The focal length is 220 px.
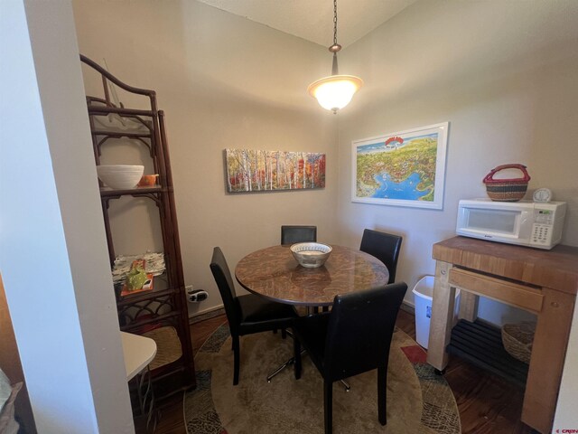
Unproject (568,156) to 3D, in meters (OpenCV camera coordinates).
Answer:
(1.80, -0.39, 1.45)

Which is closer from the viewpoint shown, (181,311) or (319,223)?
(181,311)

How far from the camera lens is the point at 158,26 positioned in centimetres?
192

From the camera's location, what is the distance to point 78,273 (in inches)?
24.0

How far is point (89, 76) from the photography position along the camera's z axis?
5.55 ft

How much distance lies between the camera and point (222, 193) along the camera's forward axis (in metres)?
2.38

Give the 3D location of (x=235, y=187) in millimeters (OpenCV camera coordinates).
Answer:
(-576, -315, 2404)

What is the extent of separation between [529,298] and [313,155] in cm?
233

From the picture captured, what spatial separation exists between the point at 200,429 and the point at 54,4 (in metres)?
1.91

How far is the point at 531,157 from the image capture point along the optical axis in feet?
5.21

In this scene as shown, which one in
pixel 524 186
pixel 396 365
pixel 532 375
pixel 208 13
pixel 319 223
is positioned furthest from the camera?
pixel 319 223

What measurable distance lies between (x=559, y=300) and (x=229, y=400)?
1931 mm

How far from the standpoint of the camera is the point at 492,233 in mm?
1536

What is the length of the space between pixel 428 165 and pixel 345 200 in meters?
1.14

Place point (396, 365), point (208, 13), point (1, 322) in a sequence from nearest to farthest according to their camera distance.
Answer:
1. point (1, 322)
2. point (396, 365)
3. point (208, 13)

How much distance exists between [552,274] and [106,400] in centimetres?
195

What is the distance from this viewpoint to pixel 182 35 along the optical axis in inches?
79.5

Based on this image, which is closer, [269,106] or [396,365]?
[396,365]

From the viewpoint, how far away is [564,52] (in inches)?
56.0

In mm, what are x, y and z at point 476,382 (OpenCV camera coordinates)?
(1297, 1147, 1551)

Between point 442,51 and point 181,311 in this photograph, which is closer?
point 181,311

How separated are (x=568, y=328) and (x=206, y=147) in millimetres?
2742

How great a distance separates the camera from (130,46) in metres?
1.83
